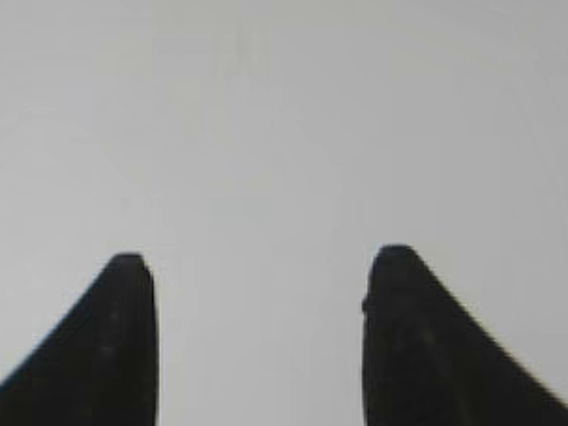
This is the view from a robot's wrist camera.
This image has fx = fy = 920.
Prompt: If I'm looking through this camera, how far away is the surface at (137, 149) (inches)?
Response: It's roughly 15.5 in from the lens.

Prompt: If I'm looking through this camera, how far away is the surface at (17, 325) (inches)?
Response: It's roughly 13.8 in from the lens.

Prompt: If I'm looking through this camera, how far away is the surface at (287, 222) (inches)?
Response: It's roughly 14.9 in from the lens.

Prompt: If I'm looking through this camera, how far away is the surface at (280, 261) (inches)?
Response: It's roughly 14.5 in from the lens.

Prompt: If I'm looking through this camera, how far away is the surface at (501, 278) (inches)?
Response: It's roughly 14.5 in from the lens.

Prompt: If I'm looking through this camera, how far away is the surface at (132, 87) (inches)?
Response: It's roughly 16.2 in from the lens.

